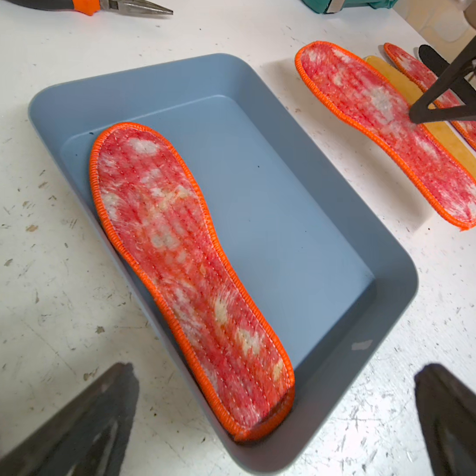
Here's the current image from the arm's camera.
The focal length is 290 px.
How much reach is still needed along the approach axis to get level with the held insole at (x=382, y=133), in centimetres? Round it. Close to 23 centimetres.
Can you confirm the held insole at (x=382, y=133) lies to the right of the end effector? Yes.
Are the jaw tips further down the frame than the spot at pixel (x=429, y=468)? No.
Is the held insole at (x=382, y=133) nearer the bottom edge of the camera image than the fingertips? No.
